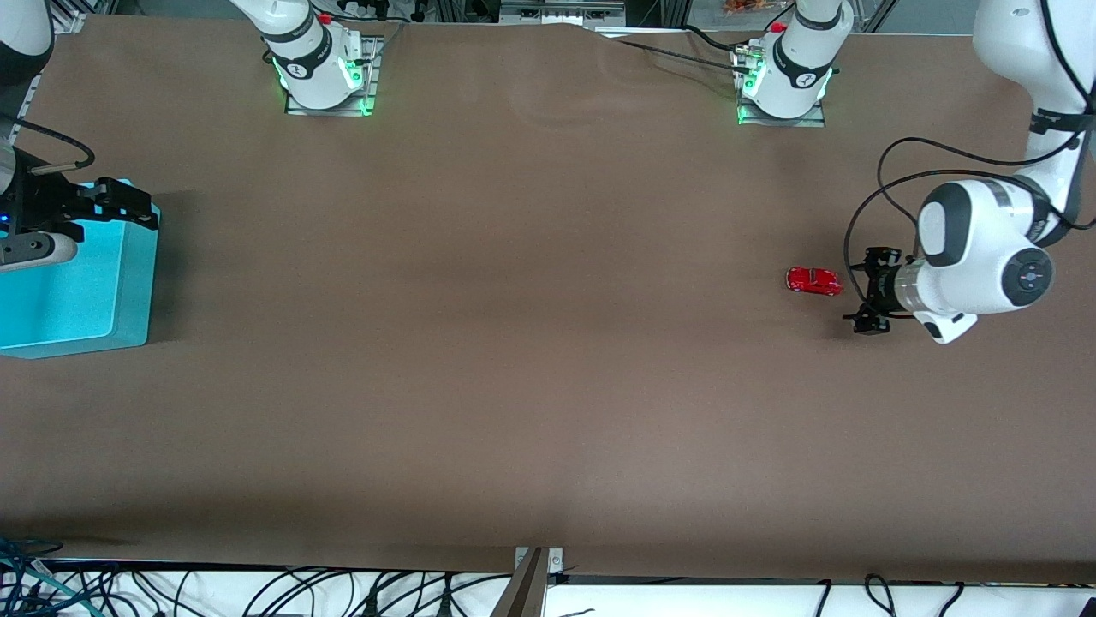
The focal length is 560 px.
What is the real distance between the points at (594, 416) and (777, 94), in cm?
79.1
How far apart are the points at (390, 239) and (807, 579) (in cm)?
99.8
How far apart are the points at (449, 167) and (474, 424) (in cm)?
55.3
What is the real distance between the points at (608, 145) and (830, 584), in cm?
93.6
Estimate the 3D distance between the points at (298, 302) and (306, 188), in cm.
25.7
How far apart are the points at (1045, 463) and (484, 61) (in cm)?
137.6
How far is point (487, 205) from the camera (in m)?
1.179
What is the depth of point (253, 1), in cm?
100.8
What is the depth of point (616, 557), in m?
0.964
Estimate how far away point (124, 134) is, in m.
1.238
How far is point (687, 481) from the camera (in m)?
1.003
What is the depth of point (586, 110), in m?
1.241
